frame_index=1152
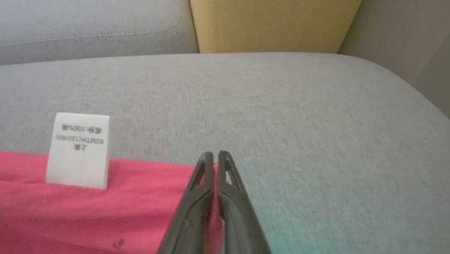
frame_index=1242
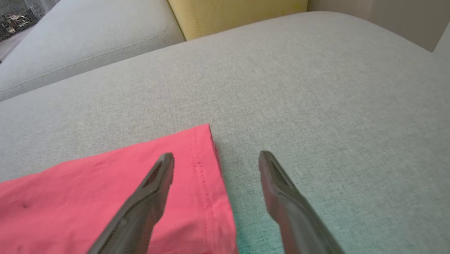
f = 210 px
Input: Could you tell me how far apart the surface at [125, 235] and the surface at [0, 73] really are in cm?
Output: 74 cm
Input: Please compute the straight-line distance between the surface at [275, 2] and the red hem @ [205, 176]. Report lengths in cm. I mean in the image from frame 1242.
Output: 50 cm
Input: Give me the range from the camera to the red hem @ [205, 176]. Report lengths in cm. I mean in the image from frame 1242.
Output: 14 cm
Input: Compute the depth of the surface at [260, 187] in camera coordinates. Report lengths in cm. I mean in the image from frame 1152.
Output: 16 cm
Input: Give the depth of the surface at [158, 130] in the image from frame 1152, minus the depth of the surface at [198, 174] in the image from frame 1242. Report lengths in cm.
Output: 4 cm
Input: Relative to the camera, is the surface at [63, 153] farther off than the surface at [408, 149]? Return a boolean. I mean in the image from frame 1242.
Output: True
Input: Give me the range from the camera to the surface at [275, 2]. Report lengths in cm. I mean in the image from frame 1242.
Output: 51 cm
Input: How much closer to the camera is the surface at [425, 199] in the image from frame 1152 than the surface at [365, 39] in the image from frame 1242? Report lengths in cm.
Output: 13 cm
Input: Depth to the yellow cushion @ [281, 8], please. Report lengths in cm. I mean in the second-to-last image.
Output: 39 cm
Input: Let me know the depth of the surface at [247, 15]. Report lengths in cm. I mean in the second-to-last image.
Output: 39 cm
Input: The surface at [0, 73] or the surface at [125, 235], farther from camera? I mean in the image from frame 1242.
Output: The surface at [0, 73]
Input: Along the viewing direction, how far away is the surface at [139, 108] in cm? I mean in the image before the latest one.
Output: 20 cm
